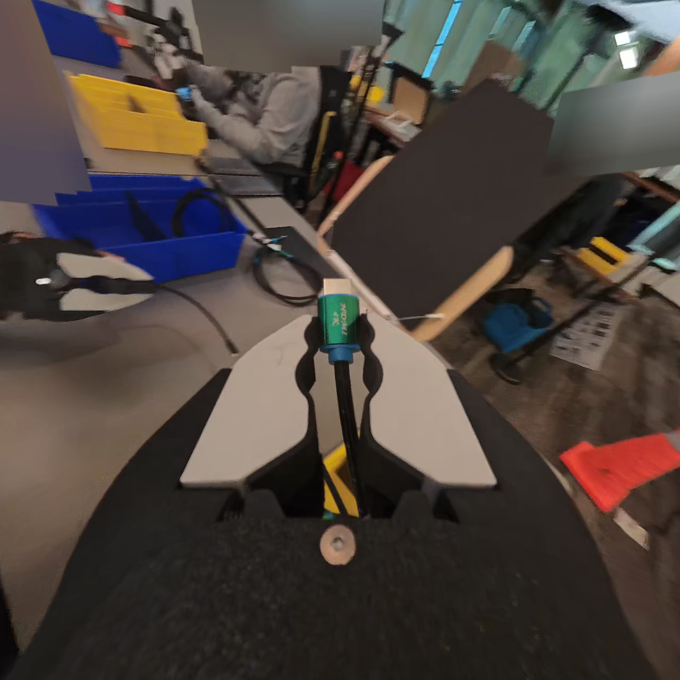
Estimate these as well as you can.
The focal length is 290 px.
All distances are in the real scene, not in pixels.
Operator: Length of the straight line joining point column 527, row 244 and point column 539, row 80?
Robot: 15.9ft
Operator: Which is nearest the camera out of point column 342, row 142 and point column 191, row 97?
Robot: Point column 191, row 97
Operator: Estimate the real-world distance between point column 423, row 371 and point column 191, row 97.
Robot: 4.3ft
Operator: What distance separates point column 423, row 371 from the camera?
Robot: 0.3ft
Operator: Which object, point column 245, row 128 or point column 600, row 12, has more distance to the camera?
Robot: Point column 600, row 12
Operator: What depth would a depth sensor at the camera report for point column 527, row 244?
Robot: 5.2ft
Operator: Any idea how far point column 600, row 12 is from point column 342, row 142?
Robot: 9.9ft
Operator: Give the depth of point column 539, row 80 relative to the camera.
Robot: 14.6ft
